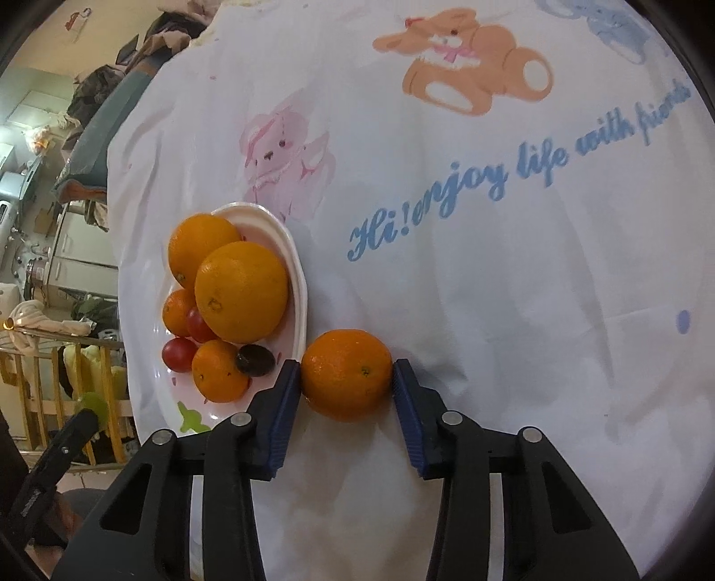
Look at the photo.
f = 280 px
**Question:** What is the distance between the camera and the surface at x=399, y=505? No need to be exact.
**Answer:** 4in

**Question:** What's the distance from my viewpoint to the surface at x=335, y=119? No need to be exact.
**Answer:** 6in

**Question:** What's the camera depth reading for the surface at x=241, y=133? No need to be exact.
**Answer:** 9in

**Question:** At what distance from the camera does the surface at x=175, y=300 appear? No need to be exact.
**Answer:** 8in

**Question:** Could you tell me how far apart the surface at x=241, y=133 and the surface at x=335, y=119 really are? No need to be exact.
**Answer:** 5in

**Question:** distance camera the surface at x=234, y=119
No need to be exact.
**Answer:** 10in

